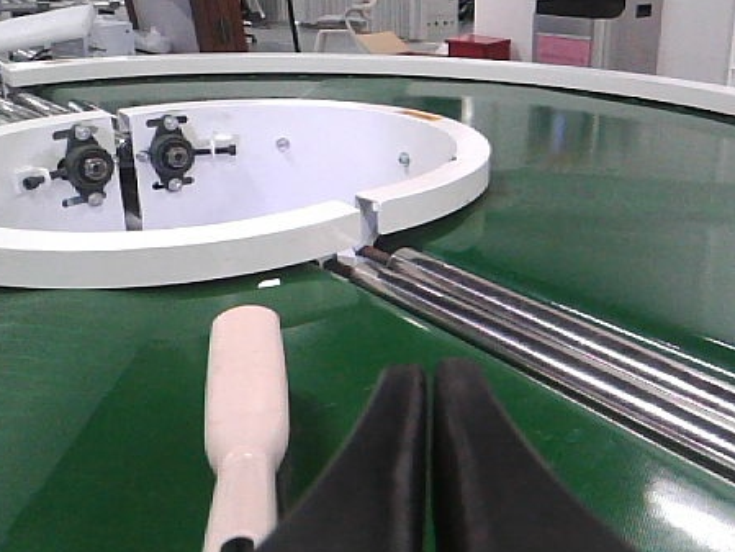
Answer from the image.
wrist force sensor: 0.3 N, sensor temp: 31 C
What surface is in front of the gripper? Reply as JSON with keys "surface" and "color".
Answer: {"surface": "conveyor belt", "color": "green"}
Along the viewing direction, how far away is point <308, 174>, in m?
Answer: 1.17
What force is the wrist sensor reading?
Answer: 0.3 N
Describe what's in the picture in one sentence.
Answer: A pale pinkish object with a handle-like narrow end lies on a green conveyor belt in front of dark gripper fingers, with metal rollers, curved white rails and a cluttered room behind.
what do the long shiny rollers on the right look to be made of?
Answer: Polished metal, likely steel
